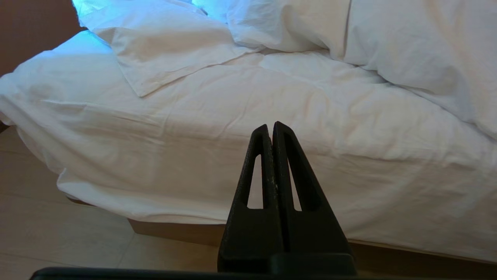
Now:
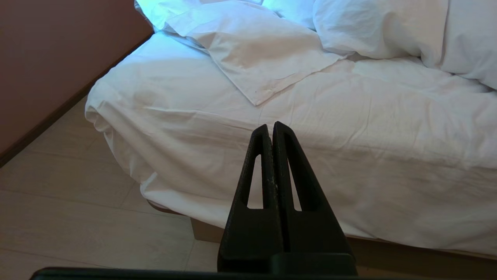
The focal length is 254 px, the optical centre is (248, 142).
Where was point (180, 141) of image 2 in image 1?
[77, 132]
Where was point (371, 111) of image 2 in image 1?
[251, 100]
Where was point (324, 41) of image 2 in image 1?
[234, 35]
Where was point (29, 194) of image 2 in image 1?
out of view
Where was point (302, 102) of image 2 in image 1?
[187, 93]
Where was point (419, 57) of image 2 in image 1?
[328, 50]
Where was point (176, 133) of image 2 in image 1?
[72, 125]
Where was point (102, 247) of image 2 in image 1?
[45, 241]
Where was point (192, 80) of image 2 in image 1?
[89, 74]
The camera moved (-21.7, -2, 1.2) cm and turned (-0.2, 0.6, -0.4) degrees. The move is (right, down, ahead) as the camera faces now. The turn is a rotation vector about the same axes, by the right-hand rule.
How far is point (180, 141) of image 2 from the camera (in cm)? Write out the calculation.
Same point in image 1: (77, 132)
Lens distortion: small
Without the rotation = (77, 132) rotated by (0.2, -0.6, 0.4) degrees = (73, 130)
Disparity in x = 73 - 180 = -107 px
Pixels from centre = 73 - 248 = -175 px
Depth = (focal length · move right - pixels from centre · move ahead) / disparity = (254 · (-21.7) - (-175) · 1.2) / (-107) = (-5511.8 - (-210)) / (-107) = -5301.8 / (-107) = 49.5 cm
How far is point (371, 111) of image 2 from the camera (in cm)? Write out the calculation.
Same point in image 1: (251, 100)
Lens distortion: small
Without the rotation = (251, 100) rotated by (0.2, -0.6, 0.4) degrees = (249, 99)
Disparity in x = 249 - 371 = -122 px
Pixels from centre = 249 - 248 = 1 px
Depth = (focal length · move right - pixels from centre · move ahead) / disparity = (254 · (-21.7) - 1 · 1.2) / (-122) = (-5511.8 - 1.2) / (-122) = -5513 / (-122) = 45.2 cm
